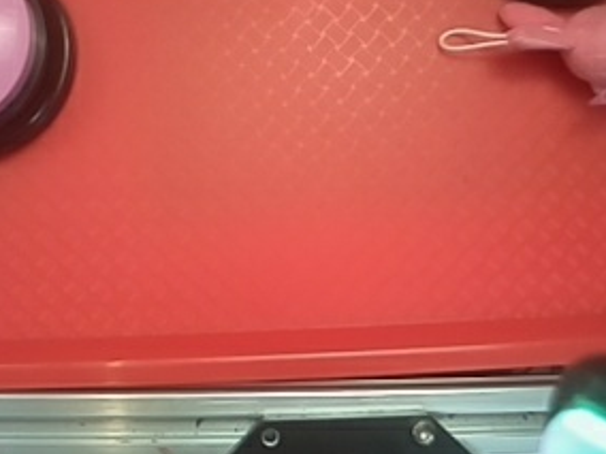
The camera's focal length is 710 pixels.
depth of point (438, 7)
approximately 303 millimetres
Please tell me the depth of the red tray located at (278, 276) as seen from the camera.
approximately 293 millimetres
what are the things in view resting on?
They're on a red tray-like surface with a woven-looking texture.
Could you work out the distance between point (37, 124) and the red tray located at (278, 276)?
approximately 118 millimetres
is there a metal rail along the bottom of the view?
Yes, a silver metal rail runs along the bottom.
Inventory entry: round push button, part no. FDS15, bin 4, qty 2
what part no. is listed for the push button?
FDS15
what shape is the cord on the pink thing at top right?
It's a thin, elongated loop.
